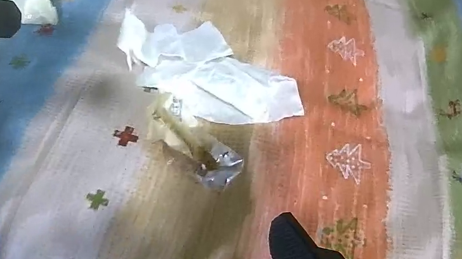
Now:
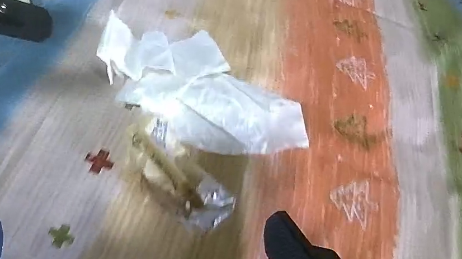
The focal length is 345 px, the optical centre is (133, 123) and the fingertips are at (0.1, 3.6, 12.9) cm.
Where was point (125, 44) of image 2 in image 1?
[141, 36]
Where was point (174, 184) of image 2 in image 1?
[191, 149]
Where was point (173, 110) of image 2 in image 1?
[186, 90]
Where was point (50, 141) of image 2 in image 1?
[82, 122]
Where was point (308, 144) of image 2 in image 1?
[304, 113]
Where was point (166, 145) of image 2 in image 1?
[182, 118]
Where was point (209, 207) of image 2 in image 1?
[222, 167]
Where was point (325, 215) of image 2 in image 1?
[323, 173]
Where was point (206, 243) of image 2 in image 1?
[221, 198]
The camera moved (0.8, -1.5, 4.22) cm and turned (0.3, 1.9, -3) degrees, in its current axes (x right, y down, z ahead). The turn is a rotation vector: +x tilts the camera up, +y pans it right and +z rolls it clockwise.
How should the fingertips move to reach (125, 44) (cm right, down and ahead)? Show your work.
In image 1: (141, 36)
Lens distortion: small
With the camera's turn undone = (141, 36) rotated by (-0.3, -1.9, 3) degrees = (134, 38)
Shift in x = 134 - 125 = 9 px, too small to triangulate
Estimated depth ≈ 28.8 cm
Right of the camera = (x - centre x) × depth / focal length = (125 - 133) × 28.8 / 345 = -0.7 cm
Down from the camera = (y - centre y) × depth / focal length = (44 - 123) × 28.8 / 345 = -6.6 cm
Offset = (right, down, depth) - fingertips = (-0.7, -6.6, 28.8) - (0.1, 3.6, 12.9) = (-0.8, -10.2, 15.9) cm
Between the fingers? no
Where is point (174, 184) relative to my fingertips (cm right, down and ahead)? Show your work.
In image 1: (191, 149)
Lens distortion: small
With the camera's turn undone = (191, 149) rotated by (-0.3, -1.9, 3) degrees = (178, 153)
Shift in y = 153 - 184 = -31 px
Pixels from centre = 153 - 123 = 30 px
Depth = (focal length × move down - pixels from centre × move ahead) / shift = (345 × (-1.5) - 30 × 4.22) / (-31) = (-517.5 - 126.6) / (-31) = -644.1 / (-31) = 20.8 cm
Right of the camera = (x - centre x) × depth / focal length = (174 - 133) × 20.8 / 345 = 2.5 cm
Down from the camera = (y - centre y) × depth / focal length = (184 - 123) × 20.8 / 345 = 3.7 cm
Offset = (right, down, depth) - fingertips = (2.5, 3.7, 20.8) - (0.1, 3.6, 12.9) = (2.4, 0.1, 7.9) cm
Between the fingers? no
